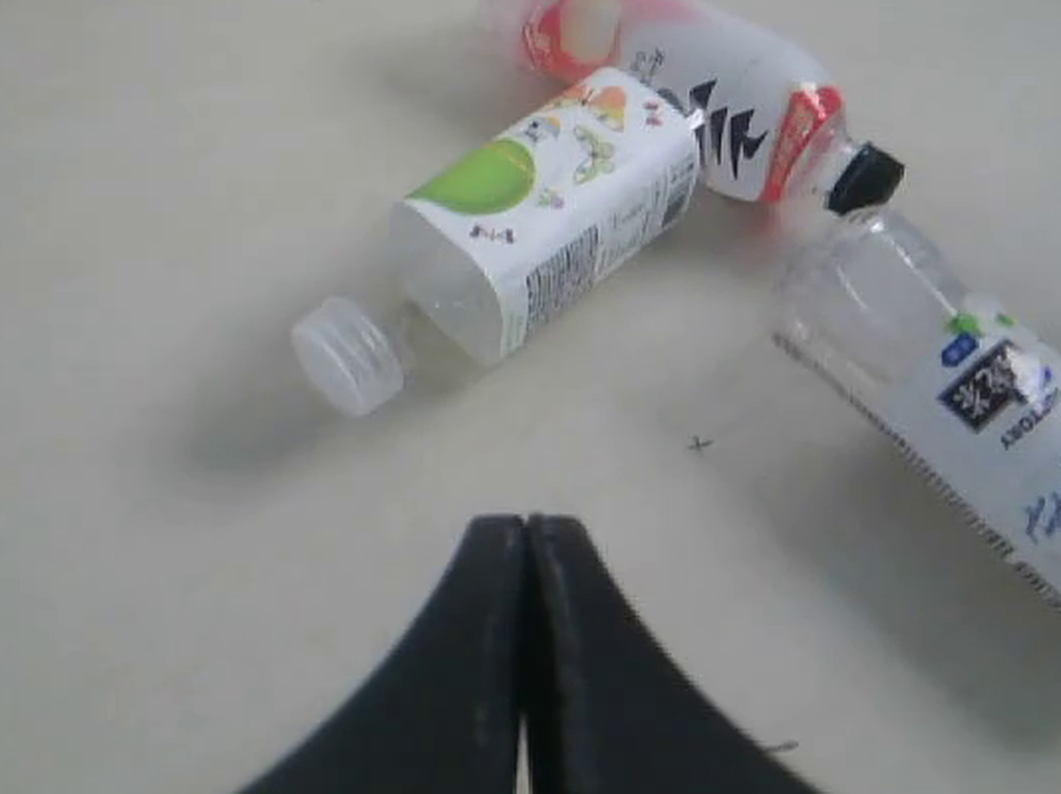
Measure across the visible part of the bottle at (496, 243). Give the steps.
Actual size ≈ 17.3 cm
Edges: (315, 387), (670, 106)
Size in pixels = √((670 - 315)² + (387 - 106)²) = 453 px
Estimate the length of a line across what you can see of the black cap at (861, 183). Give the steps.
Actual size ≈ 2.2 cm
Edges: (843, 171), (886, 200)
Size in pixels = √((886 - 843)² + (200 - 171)²) = 52 px
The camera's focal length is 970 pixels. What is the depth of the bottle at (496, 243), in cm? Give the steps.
Depth = focal length × actual size / size in pixels = 970 × 17.3 / 453 = 37.0 cm
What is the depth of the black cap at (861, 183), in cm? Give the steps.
Depth = focal length × actual size / size in pixels = 970 × 2.2 / 52 = 41.0 cm
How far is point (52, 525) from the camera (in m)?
0.337
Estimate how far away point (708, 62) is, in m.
0.400
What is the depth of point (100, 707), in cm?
30.4
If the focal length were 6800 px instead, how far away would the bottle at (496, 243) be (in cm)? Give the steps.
Depth = focal length × actual size / size in pixels = 6800 × 17.3 / 453 = 259.7 cm
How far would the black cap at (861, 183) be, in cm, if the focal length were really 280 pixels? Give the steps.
Depth = focal length × actual size / size in pixels = 280 × 2.2 / 52 = 11.8 cm
